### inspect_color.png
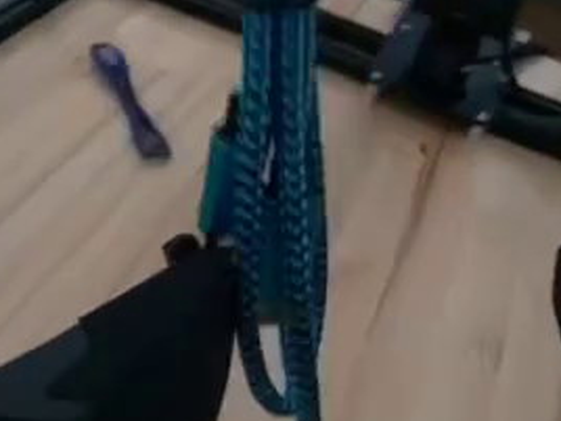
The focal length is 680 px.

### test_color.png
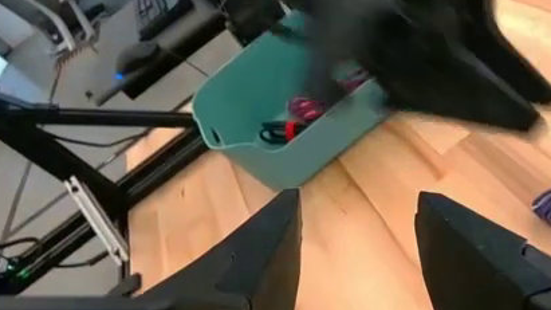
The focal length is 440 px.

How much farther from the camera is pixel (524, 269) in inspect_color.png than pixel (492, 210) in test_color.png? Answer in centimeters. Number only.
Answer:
14
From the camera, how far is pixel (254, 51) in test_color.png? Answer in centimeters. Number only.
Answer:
61
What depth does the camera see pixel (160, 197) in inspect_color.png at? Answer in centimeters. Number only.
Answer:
52
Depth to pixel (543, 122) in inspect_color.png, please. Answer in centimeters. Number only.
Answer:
63
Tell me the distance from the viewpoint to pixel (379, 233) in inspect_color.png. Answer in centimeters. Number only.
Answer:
53
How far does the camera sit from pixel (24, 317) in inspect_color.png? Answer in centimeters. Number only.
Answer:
43
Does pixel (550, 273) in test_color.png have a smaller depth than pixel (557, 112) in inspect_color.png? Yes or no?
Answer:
yes
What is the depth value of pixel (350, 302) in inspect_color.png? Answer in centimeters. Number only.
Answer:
48
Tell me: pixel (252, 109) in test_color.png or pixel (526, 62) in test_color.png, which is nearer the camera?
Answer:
pixel (526, 62) in test_color.png
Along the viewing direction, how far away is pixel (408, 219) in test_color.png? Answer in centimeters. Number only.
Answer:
44
